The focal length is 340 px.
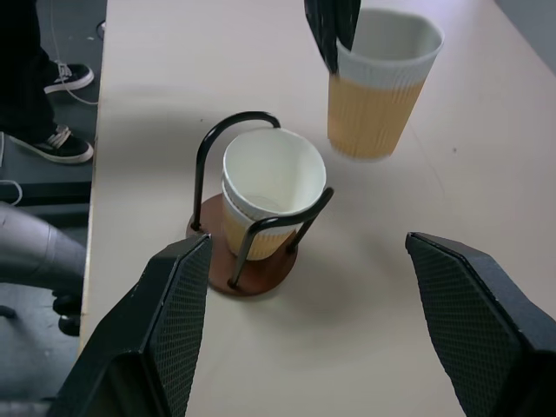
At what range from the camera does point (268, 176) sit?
0.284 m

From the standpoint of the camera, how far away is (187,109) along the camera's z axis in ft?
1.310

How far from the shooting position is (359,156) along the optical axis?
0.271 m

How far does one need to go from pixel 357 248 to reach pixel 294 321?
10.0 centimetres

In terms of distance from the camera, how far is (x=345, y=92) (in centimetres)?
22.7

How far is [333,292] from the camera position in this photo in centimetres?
31.8

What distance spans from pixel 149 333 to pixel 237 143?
0.194 meters

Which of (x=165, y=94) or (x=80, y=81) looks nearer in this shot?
(x=165, y=94)

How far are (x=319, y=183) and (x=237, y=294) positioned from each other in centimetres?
12.1

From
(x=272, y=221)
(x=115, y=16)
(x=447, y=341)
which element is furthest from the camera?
(x=115, y=16)

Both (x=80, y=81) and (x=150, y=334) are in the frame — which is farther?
(x=80, y=81)

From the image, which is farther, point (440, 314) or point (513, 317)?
point (440, 314)

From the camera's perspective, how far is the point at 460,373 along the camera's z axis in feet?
0.248

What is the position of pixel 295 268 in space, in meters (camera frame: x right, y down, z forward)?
(0.021, 0.056, 0.322)

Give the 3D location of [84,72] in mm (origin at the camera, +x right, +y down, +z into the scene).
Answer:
(-711, -515, 1278)

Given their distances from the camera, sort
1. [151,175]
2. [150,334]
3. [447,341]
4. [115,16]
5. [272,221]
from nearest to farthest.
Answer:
1. [150,334]
2. [447,341]
3. [272,221]
4. [151,175]
5. [115,16]

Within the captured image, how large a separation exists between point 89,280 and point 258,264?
0.142 m

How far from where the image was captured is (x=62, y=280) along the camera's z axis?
54.5 centimetres

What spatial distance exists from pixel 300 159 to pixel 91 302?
202mm

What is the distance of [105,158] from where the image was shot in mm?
341

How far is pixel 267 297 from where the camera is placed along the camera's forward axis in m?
0.303

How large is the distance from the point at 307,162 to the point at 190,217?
124 millimetres

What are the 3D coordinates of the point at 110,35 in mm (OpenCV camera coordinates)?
(-208, -222, 433)
